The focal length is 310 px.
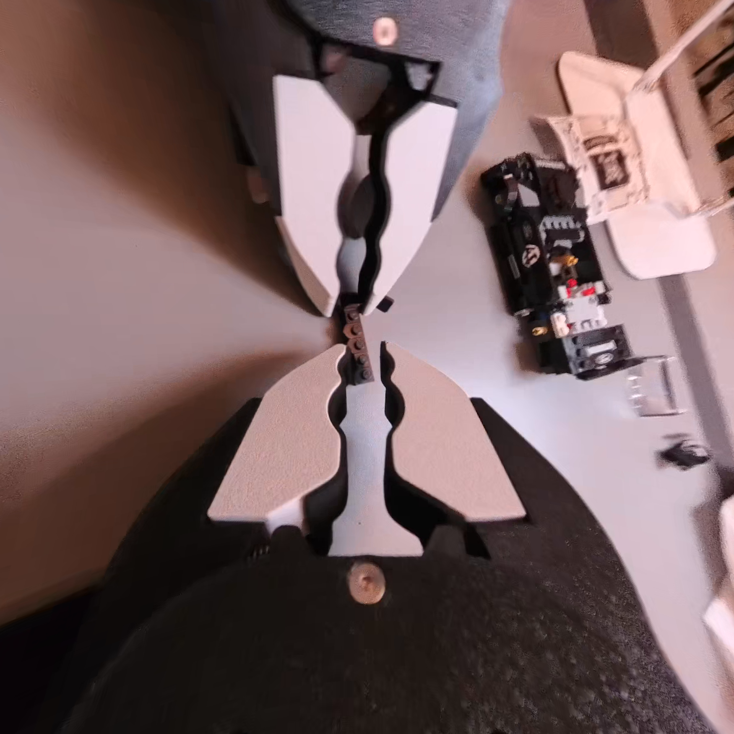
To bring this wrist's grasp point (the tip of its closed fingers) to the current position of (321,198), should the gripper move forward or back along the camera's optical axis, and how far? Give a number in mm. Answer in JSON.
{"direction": "back", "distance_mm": 25}

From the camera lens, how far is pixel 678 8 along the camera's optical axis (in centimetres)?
219.7

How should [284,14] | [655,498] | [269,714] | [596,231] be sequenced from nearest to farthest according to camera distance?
[269,714] < [284,14] < [655,498] < [596,231]

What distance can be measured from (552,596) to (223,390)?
138 millimetres

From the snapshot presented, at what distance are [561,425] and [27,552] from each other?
282 mm

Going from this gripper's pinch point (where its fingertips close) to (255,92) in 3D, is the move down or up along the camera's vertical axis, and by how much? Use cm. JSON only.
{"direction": "up", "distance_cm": 7.7}

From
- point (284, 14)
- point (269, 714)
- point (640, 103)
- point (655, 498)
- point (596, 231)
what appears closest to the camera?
point (269, 714)

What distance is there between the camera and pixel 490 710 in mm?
38

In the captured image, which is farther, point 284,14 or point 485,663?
point 284,14

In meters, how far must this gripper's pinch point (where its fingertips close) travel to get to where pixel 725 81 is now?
3.188

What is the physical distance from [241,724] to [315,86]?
14.7 cm

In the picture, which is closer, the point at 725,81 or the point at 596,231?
the point at 596,231

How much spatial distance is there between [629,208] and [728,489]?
268mm

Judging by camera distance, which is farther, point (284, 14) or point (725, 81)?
point (725, 81)

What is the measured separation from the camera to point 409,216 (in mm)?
134

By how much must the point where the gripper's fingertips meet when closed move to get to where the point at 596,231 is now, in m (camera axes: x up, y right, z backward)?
(0.111, 0.201, -0.126)

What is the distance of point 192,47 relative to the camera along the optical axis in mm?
163

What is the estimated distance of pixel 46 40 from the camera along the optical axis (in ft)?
0.455

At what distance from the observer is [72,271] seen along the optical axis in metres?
0.130

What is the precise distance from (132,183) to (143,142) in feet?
0.074

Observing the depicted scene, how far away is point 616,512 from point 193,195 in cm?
33.4

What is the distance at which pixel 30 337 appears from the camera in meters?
0.122

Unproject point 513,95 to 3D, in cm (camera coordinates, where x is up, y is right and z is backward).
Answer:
(22.7, 12.3, -25.7)

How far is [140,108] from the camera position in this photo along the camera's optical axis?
149 millimetres

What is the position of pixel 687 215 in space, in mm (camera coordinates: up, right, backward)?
(153, 323, -310)

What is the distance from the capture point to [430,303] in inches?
7.63

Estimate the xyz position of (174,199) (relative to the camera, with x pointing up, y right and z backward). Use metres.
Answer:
(0.081, -0.093, -0.148)
